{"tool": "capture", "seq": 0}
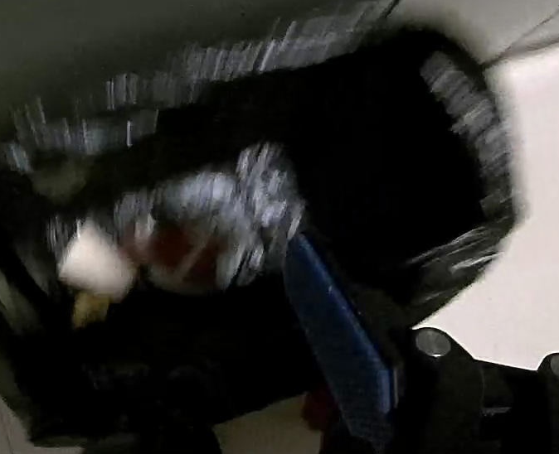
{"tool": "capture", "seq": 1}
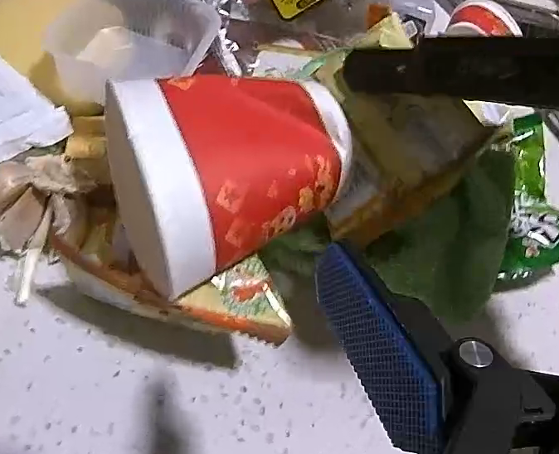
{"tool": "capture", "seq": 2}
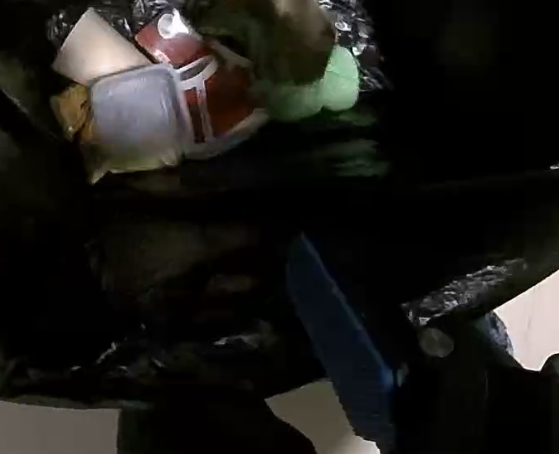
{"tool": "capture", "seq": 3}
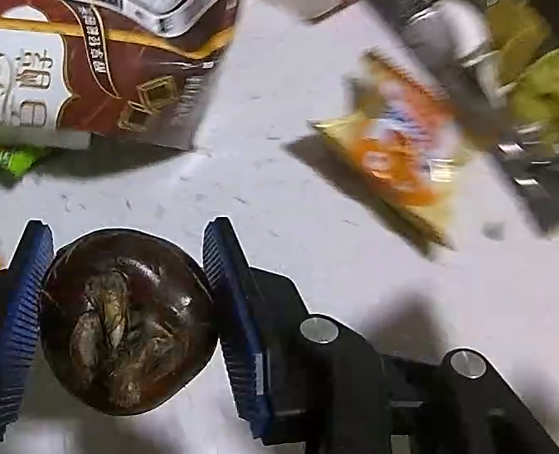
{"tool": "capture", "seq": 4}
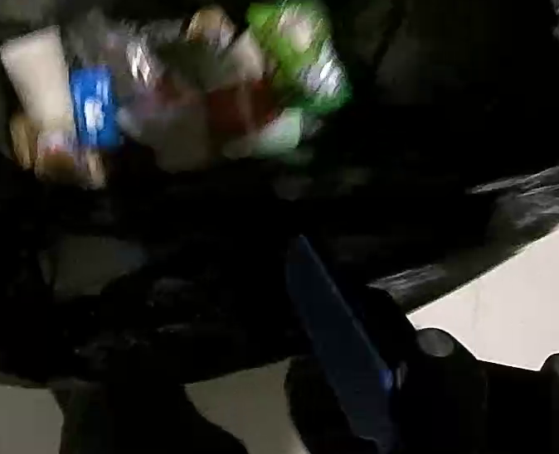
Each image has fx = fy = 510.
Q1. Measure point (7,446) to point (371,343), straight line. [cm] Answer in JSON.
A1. {"answer_cm": 53.6}

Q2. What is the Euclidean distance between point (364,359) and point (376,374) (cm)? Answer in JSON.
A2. {"answer_cm": 0.5}

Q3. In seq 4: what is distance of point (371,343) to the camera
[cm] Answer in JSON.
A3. {"answer_cm": 8.3}

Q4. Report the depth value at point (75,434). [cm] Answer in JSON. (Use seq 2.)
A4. {"answer_cm": 50.0}

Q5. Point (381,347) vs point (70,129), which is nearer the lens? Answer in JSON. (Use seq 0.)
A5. {"answer": "point (381,347)"}

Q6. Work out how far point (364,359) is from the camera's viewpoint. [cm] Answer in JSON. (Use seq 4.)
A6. {"answer_cm": 8.3}

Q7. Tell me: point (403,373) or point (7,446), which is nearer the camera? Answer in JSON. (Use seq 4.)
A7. {"answer": "point (403,373)"}

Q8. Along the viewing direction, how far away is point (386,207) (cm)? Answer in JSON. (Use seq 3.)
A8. {"answer_cm": 26.2}

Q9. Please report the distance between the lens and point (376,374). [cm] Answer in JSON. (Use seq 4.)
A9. {"answer_cm": 7.9}

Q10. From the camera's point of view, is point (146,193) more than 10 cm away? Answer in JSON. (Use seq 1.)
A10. {"answer": true}

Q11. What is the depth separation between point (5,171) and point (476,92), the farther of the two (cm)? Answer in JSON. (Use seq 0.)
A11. {"answer_cm": 9.9}

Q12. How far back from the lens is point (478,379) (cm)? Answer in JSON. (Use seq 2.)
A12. {"answer_cm": 7.9}

